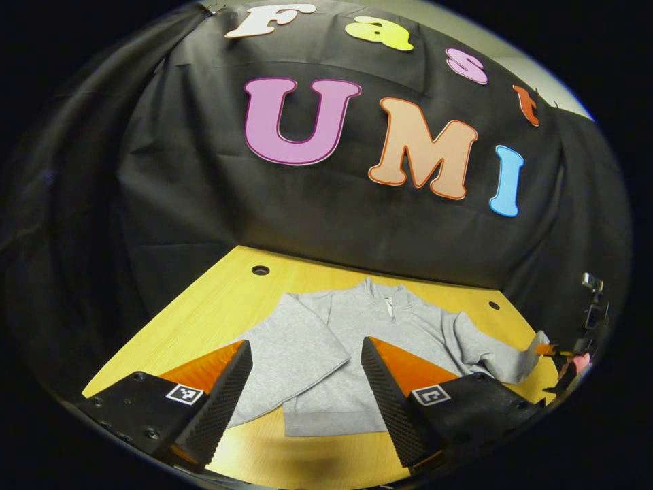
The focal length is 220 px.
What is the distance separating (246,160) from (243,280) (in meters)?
0.389

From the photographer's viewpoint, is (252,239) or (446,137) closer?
(446,137)

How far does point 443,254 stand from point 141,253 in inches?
40.79

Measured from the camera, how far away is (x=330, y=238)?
66.9cm

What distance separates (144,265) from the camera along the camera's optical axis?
1.869 ft

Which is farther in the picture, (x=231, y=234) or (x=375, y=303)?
(x=231, y=234)

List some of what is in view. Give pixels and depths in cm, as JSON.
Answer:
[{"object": "wooden table", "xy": [193, 312], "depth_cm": 37.6}, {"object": "grey garment", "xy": [343, 346], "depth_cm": 37.3}]

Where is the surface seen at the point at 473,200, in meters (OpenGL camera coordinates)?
(0.479, 0.165, -0.578)

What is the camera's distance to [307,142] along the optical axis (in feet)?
1.752

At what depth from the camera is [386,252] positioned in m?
0.673

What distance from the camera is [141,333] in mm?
268

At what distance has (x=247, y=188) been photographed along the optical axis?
60.5 centimetres

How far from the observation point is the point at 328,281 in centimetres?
62.2

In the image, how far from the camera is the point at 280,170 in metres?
0.580

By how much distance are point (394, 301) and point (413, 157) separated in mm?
467

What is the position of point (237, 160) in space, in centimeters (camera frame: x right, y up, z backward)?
(-25.7, 28.5, -56.1)

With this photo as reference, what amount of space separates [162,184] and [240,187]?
0.864 ft

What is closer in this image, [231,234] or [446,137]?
[446,137]
